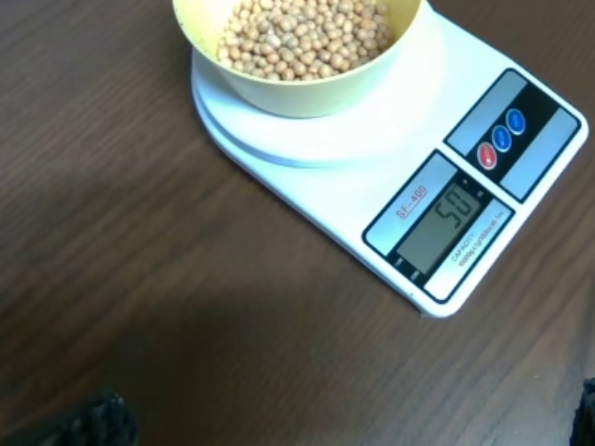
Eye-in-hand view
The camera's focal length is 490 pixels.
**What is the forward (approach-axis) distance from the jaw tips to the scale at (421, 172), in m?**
0.181 m

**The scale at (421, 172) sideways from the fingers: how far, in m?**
right by 0.035 m

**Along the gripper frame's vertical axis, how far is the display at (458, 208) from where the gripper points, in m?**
down by 0.022 m

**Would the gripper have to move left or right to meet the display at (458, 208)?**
right

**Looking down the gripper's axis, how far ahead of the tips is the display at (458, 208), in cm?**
16.9 cm

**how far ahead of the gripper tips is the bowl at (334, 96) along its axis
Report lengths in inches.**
6.4 in

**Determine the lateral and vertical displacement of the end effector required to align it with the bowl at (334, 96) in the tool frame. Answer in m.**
left by 0.010 m, then up by 0.036 m

